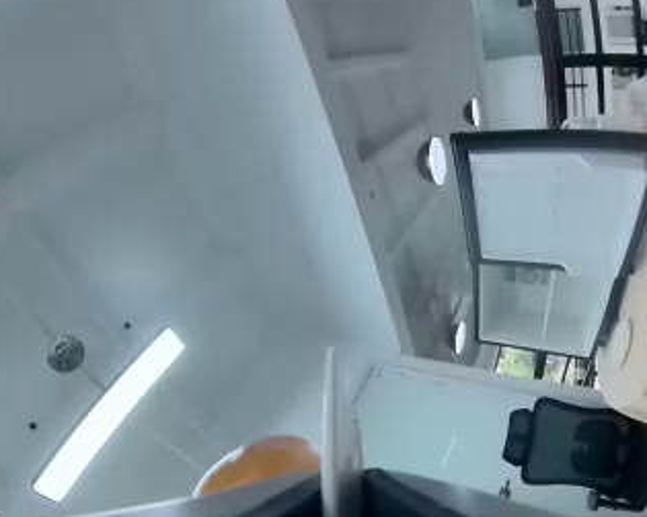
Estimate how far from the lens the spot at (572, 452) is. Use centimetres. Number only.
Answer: 114
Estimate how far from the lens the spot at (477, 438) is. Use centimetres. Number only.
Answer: 173
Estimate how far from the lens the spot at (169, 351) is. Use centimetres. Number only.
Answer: 172
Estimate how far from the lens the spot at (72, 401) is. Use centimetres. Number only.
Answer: 187
